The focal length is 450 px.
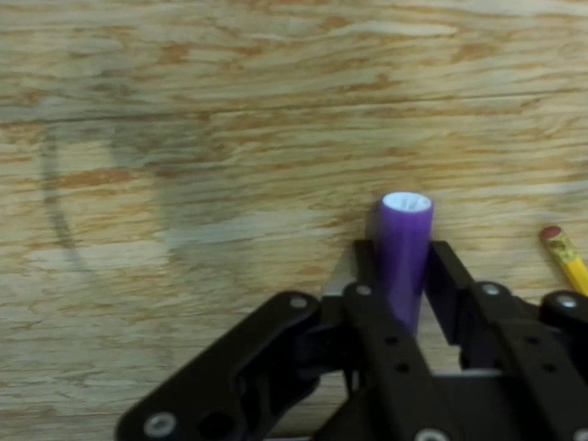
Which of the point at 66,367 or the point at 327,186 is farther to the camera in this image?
the point at 66,367

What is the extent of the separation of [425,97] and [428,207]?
36 millimetres

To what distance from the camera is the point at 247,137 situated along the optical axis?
0.502 feet

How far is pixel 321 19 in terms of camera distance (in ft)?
0.444

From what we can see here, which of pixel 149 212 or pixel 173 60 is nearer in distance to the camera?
pixel 173 60

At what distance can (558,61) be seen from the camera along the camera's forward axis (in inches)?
5.37

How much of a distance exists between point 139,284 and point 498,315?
133 mm

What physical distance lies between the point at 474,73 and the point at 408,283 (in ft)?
0.246

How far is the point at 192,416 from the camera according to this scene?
83 millimetres

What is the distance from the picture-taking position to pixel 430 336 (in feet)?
0.611

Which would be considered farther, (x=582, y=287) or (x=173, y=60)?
(x=582, y=287)

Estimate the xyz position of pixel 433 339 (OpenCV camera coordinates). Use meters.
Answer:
(0.059, 0.050, 0.186)

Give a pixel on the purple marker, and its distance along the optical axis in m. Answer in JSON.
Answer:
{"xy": [406, 257], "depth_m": 0.157}

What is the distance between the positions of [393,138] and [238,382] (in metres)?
0.095

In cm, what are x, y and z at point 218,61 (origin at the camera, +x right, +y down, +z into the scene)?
(-2.3, -5.0, 14.3)

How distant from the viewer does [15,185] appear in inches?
6.51

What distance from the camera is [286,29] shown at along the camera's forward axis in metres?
0.137

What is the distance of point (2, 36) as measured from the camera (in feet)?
0.469
